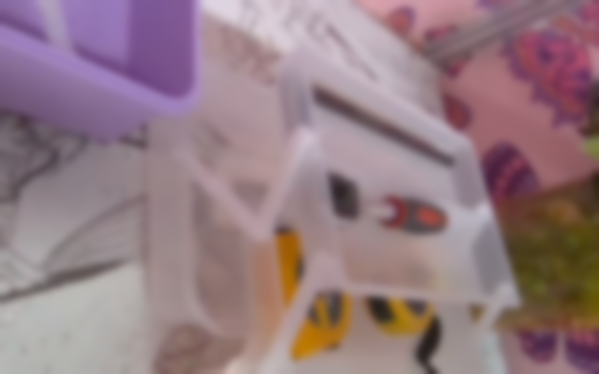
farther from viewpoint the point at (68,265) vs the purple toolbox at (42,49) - The point at (68,265).
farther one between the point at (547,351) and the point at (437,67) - The point at (437,67).
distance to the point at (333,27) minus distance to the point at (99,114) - 0.360m.
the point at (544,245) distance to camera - 0.597m.
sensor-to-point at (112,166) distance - 0.285m.
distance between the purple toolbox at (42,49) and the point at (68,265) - 0.116m.
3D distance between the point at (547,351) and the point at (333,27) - 0.501m.
